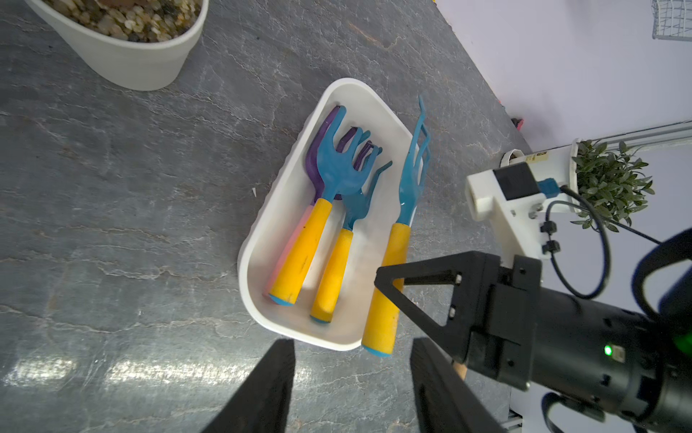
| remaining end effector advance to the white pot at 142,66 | 12.0 centimetres |
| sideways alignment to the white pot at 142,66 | Left by 13.5 centimetres |
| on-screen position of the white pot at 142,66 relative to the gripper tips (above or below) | Above |
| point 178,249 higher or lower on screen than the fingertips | Higher |
